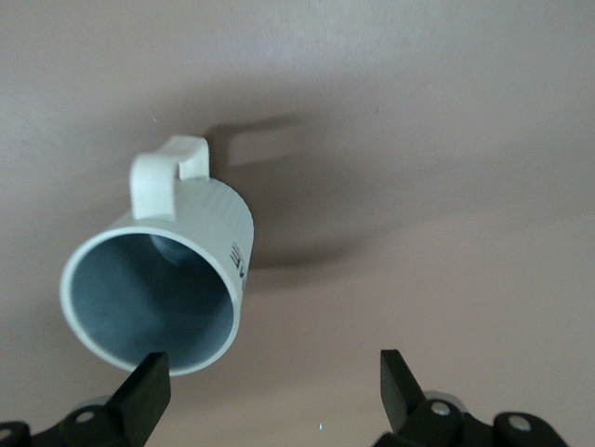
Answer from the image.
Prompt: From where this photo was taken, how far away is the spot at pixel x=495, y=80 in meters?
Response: 0.217

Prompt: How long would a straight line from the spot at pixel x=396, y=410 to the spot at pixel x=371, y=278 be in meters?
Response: 0.152

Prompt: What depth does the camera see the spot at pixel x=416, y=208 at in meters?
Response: 0.249

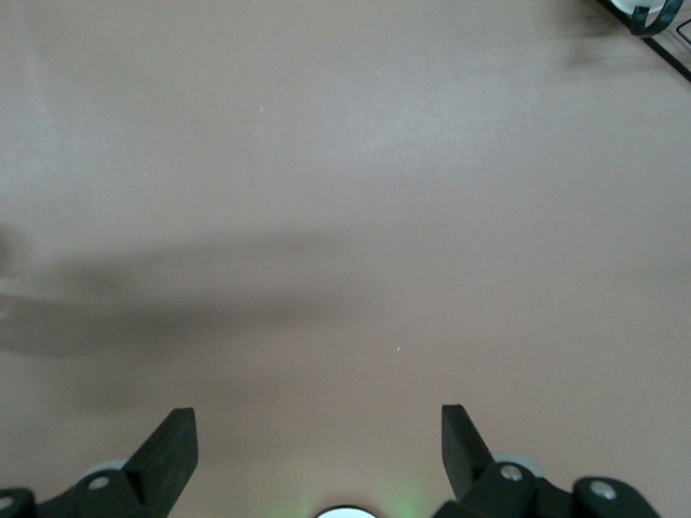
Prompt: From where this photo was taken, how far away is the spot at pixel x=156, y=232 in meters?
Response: 0.596

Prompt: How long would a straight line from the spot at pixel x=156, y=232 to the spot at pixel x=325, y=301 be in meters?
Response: 0.263

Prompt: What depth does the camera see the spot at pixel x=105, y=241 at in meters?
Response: 0.598

